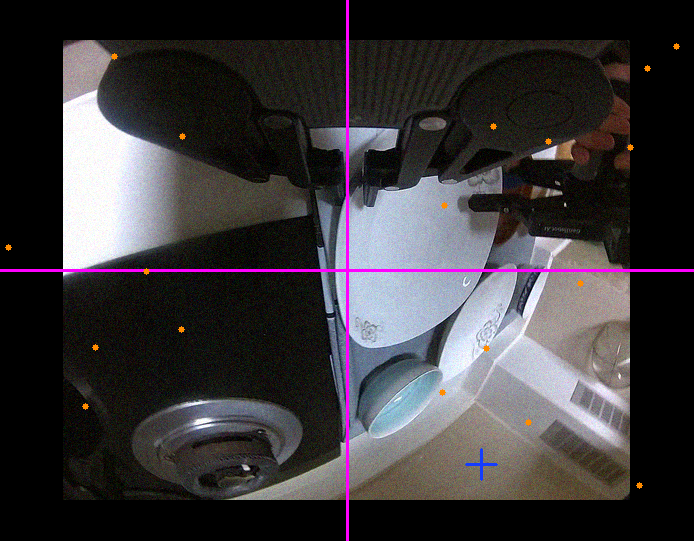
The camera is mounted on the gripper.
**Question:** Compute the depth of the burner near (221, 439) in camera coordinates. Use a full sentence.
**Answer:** The distance from the camera to the burner near (221, 439) is 18 cm.

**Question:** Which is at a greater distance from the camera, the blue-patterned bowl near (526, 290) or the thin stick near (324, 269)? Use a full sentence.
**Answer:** When the blue-patterned bowl near (526, 290) and the thin stick near (324, 269) are compared by camera distance, the farther is the blue-patterned bowl.

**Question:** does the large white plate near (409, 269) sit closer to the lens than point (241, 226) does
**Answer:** Nope.

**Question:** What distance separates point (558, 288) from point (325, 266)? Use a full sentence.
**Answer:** Measured in 3D, the distance from point (558, 288) to point (325, 266) is 57 cm.

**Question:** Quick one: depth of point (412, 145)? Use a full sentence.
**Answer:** Relative to the camera, point (412, 145) sits at a depth of 7 cm.

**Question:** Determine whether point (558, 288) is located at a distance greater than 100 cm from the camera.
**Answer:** Nope.

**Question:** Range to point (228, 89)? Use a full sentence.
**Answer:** In this image, the depth of point (228, 89) is roughly 4 cm.

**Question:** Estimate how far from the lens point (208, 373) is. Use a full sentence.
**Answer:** In this image, the depth of point (208, 373) is roughly 17 cm.

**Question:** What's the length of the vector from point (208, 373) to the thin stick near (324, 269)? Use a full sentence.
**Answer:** Going straight from point (208, 373) to the thin stick near (324, 269) covers 13 cm.

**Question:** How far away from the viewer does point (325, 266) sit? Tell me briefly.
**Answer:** Measured from the camera, point (325, 266) is 19 cm away.

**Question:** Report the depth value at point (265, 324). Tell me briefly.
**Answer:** In camera coordinates, point (265, 324) has a depth of 19 cm.

